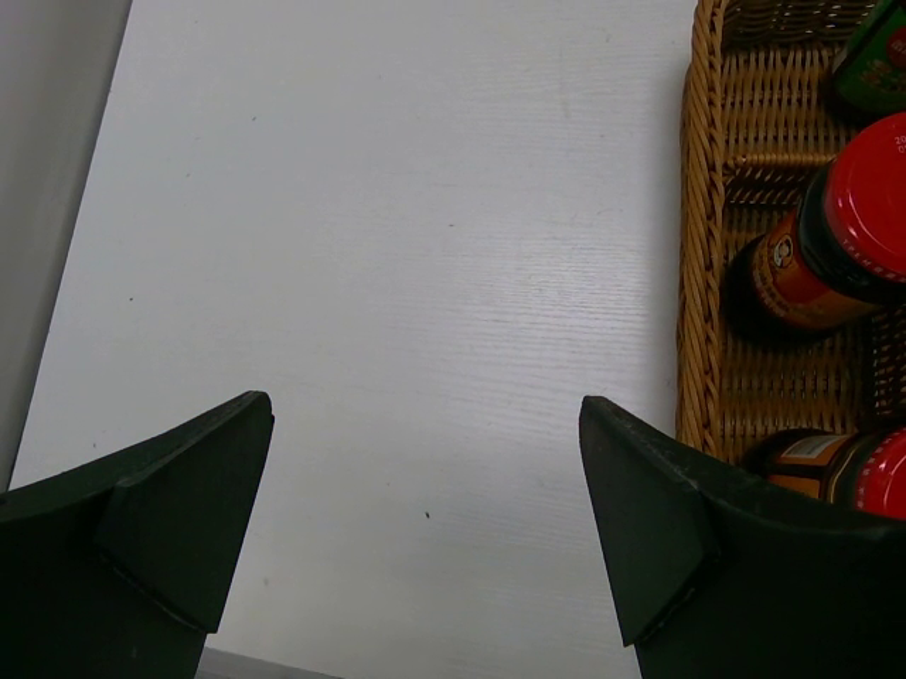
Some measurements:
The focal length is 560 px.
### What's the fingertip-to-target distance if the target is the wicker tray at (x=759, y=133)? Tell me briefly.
318 millimeters from the fingertips.

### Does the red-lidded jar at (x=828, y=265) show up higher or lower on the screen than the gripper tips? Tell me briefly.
The red-lidded jar at (x=828, y=265) is higher in the picture.

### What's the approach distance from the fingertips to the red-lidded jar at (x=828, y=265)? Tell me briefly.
About 80 millimeters along the axis.

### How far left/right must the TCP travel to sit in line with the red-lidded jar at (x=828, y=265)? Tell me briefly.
Probably 156 millimeters to the right.

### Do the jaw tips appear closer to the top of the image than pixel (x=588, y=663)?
Yes.

